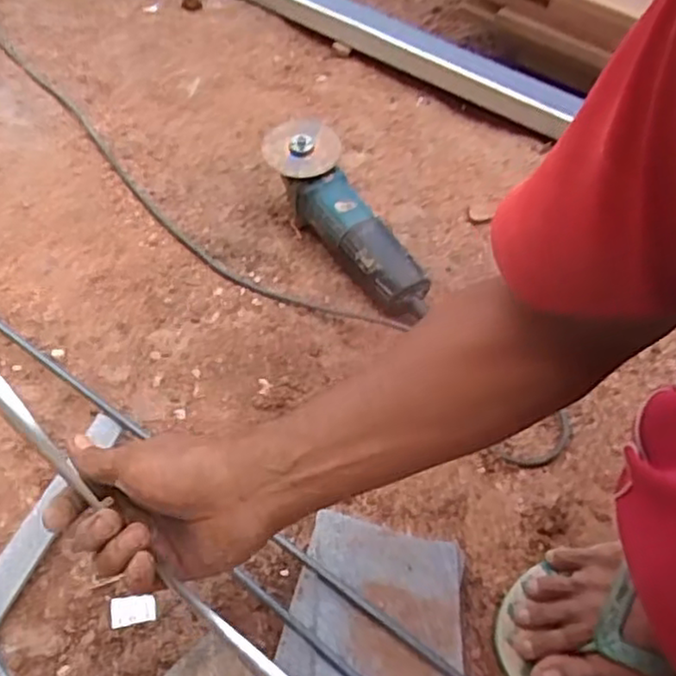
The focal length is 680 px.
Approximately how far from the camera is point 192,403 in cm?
63.3

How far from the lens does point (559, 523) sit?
23.79 inches

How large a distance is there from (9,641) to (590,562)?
0.45 m

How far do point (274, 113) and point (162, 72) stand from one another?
182mm

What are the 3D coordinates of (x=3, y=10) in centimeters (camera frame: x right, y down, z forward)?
(-51.6, -50.4, 104.4)

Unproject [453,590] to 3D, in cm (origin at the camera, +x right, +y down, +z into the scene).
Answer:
(9.1, 19.8, 53.9)

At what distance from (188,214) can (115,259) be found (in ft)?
0.41

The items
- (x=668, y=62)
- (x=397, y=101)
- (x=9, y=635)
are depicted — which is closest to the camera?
(x=668, y=62)

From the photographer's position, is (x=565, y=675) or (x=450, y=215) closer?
(x=565, y=675)

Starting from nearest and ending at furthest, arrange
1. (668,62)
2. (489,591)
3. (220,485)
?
(668,62) → (220,485) → (489,591)

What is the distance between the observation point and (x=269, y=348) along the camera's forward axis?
0.70m

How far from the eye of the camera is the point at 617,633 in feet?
1.67

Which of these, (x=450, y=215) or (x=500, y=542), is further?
(x=450, y=215)

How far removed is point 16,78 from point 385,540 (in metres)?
0.82

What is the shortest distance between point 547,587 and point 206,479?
1.020ft

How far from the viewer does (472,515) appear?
0.60 metres

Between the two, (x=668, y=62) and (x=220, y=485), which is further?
(x=220, y=485)

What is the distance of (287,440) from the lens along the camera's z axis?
1.330ft

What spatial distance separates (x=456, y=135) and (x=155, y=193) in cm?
43.5

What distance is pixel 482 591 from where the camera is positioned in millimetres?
567

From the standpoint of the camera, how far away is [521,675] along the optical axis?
51.4cm

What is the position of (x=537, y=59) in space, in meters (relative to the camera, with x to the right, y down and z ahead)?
(0.327, -0.458, 1.174)

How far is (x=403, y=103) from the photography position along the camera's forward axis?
41.41 inches
